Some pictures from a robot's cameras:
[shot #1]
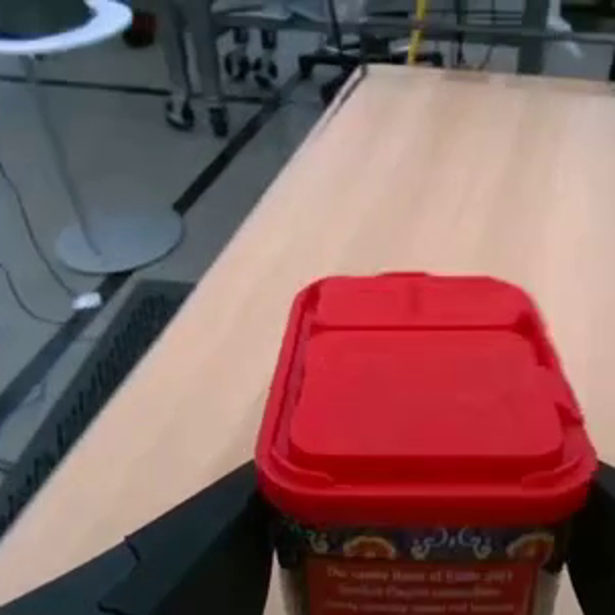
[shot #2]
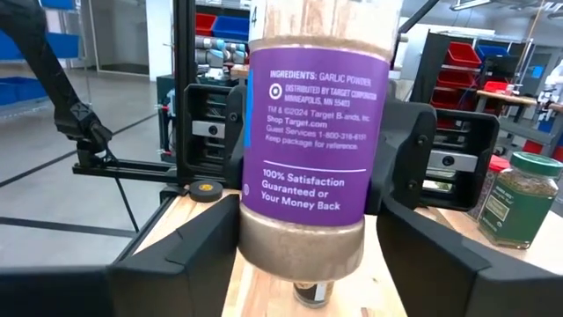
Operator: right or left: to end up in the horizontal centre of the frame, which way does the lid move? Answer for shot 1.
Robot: Left.
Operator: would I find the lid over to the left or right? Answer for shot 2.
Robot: Right.
